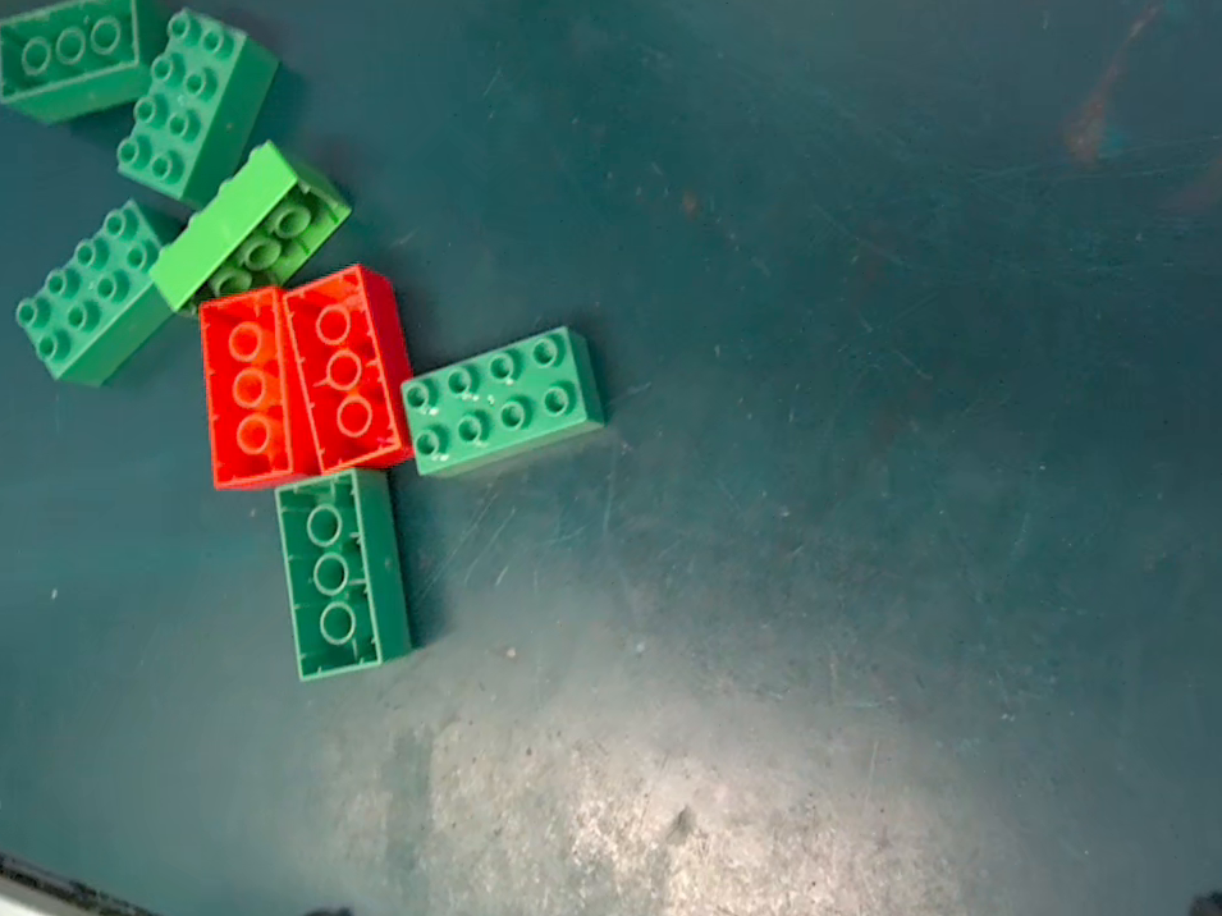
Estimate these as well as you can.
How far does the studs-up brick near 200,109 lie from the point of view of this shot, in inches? 12.8 inches.
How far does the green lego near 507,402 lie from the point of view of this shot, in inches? 11.5 inches.
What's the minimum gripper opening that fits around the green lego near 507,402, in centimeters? 3.3 centimeters.
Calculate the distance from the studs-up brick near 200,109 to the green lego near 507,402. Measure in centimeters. 16.7 centimeters.
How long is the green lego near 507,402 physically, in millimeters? 66 millimeters.
